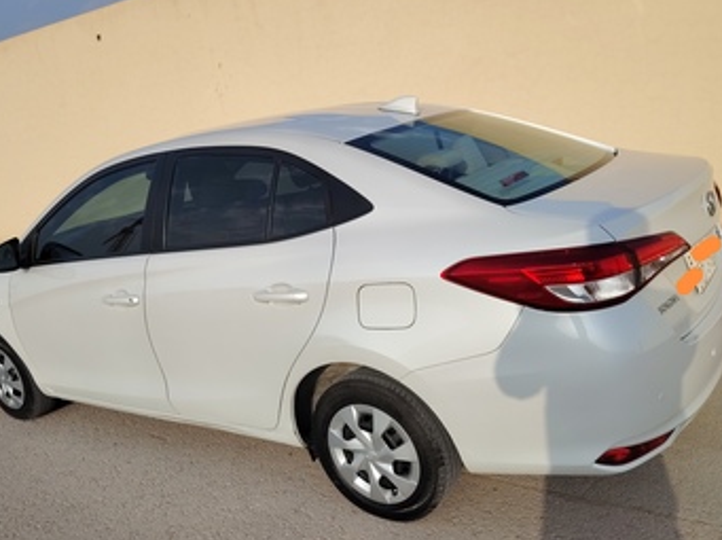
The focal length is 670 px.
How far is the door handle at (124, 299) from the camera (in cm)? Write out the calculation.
Edge pixels: (103, 297), (140, 299)
Real size ≈ 16.4 cm
Size in the image = √((140 - 103)² + (299 - 297)²) = 37 px
Distance from the camera = focal length · real size / size in the image = 670 · 16.4 / 37 = 297.0 cm
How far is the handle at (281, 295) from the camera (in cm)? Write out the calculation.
Edge pixels: (253, 294), (308, 293)
Real size ≈ 19.4 cm
Size in the image = √((308 - 253)² + (294 - 293)²) = 55 px
Distance from the camera = focal length · real size / size in the image = 670 · 19.4 / 55 = 236.3 cm
